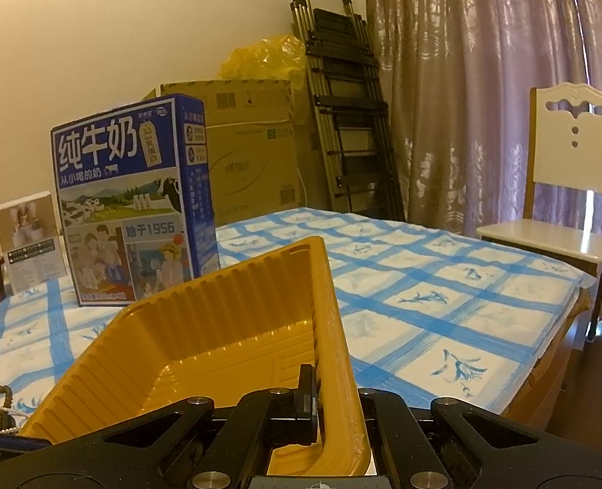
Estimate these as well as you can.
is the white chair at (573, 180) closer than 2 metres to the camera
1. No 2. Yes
2
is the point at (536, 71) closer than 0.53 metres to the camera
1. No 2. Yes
1
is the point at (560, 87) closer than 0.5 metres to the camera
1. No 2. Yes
1
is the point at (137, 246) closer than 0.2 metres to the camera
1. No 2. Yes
1
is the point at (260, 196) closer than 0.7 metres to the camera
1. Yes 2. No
2
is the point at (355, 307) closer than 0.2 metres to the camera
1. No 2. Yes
1
